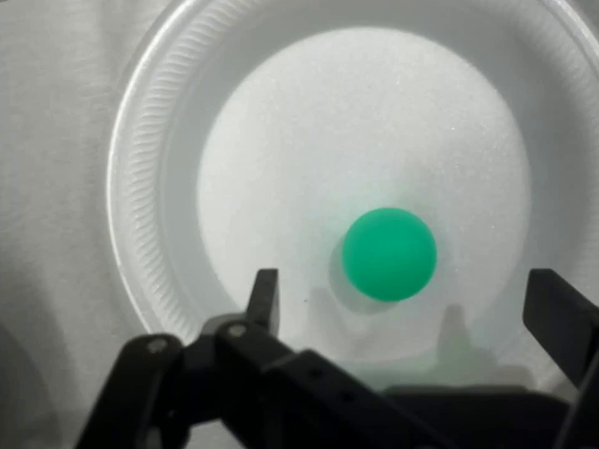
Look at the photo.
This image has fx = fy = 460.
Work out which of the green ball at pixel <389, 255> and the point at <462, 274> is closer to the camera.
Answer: the green ball at pixel <389, 255>
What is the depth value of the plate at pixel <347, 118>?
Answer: 20.9 centimeters
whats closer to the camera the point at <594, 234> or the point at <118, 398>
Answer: the point at <118, 398>
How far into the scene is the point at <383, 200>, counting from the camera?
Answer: 21.2 centimeters
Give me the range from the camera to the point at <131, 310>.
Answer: 19.9 centimeters
